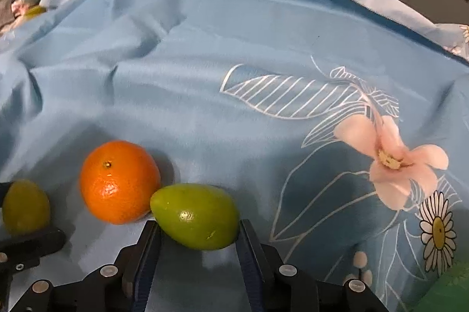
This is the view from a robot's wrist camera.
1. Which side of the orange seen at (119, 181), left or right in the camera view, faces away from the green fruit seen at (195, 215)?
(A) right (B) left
B
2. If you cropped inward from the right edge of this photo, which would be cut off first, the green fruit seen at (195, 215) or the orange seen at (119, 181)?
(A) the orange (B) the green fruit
B
